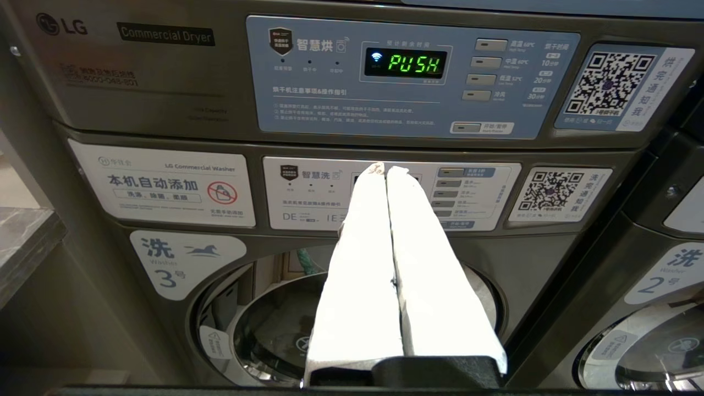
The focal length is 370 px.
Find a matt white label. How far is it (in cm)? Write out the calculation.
Pixel: (165, 186)
Edge pixels: (87, 178), (250, 192)
Apparent size = √((250 - 87)² + (192 - 178)²) = 164 px
Physical size ≈ 18.7 cm
Depth = focal length × physical size / apparent size = 370 × 18.7 / 164 = 42.2 cm
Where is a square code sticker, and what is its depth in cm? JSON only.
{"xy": [561, 190], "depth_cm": 43.8}
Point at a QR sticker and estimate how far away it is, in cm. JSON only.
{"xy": [614, 72], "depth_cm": 34.0}
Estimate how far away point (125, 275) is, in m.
0.564
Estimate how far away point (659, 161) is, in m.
0.479
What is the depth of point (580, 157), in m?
0.405
